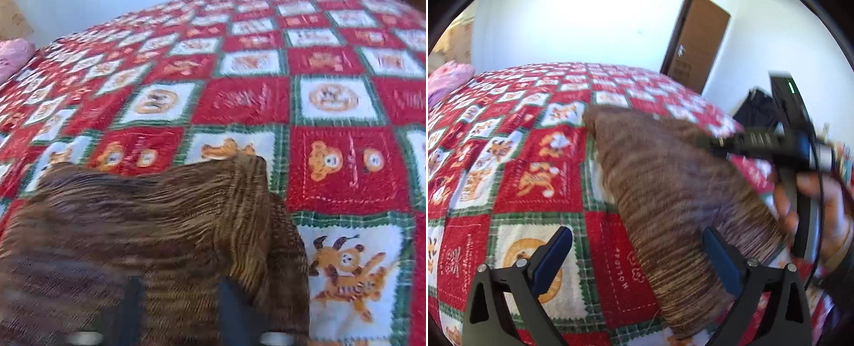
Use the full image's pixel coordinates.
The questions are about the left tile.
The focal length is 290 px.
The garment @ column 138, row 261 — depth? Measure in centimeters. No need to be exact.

Approx. 15 centimeters

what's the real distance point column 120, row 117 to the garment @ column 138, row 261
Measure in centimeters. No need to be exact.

Approx. 21 centimeters

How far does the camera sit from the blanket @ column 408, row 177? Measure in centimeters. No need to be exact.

Approx. 18 centimeters

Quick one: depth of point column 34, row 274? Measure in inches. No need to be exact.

Approx. 5 inches

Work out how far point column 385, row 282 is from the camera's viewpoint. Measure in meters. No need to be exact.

Approx. 0.13 meters

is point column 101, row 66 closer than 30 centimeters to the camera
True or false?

False

